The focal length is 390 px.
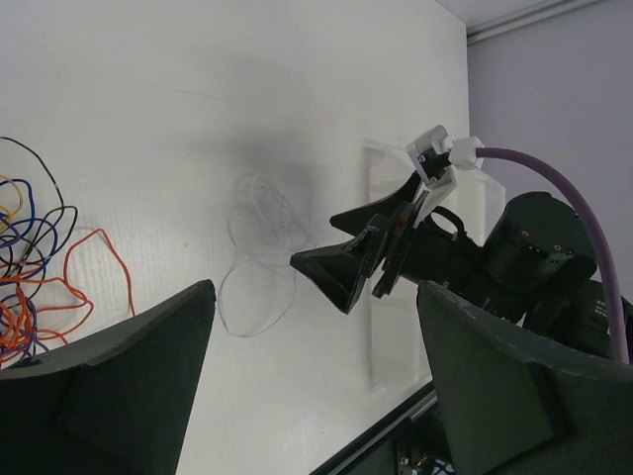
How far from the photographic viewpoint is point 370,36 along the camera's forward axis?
0.559 metres

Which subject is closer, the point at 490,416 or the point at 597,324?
the point at 490,416

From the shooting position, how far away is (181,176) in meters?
0.350

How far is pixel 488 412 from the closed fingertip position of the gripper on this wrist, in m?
0.077

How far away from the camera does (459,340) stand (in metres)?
0.105

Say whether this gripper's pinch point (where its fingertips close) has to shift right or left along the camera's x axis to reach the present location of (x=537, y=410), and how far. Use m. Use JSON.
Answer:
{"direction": "right", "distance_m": 0.040}

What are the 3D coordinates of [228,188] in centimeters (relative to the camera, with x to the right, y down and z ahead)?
(-9.0, -5.5, 38.7)

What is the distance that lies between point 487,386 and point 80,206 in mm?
304

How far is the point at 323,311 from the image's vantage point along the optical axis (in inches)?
19.48

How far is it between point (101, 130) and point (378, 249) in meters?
0.236

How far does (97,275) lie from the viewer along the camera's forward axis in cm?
30.0

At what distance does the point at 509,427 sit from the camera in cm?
7.8

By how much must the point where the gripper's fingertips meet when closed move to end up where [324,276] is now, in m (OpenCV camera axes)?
(0.007, 0.013, 0.210)

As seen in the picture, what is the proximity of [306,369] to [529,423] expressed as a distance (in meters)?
0.423

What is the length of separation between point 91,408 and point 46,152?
0.272 metres

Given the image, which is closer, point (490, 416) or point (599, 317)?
point (490, 416)

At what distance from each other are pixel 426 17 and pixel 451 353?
2.410 feet

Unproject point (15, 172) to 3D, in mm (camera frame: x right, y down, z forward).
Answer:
(-207, -48, 261)

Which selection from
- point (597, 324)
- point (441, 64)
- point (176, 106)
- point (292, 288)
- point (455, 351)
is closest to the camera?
point (455, 351)

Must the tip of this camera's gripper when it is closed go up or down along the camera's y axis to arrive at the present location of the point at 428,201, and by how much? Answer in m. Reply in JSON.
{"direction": "up", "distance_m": 0.051}

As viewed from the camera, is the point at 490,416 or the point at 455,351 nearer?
the point at 490,416

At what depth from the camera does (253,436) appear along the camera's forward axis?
0.414 metres

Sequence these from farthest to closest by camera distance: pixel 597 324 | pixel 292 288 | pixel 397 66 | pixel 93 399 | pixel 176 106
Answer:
1. pixel 397 66
2. pixel 292 288
3. pixel 176 106
4. pixel 597 324
5. pixel 93 399

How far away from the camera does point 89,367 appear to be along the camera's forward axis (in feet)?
0.228

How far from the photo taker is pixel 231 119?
0.389 metres

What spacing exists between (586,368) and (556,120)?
863 millimetres

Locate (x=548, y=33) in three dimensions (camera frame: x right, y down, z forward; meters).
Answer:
(0.453, -0.416, 0.758)
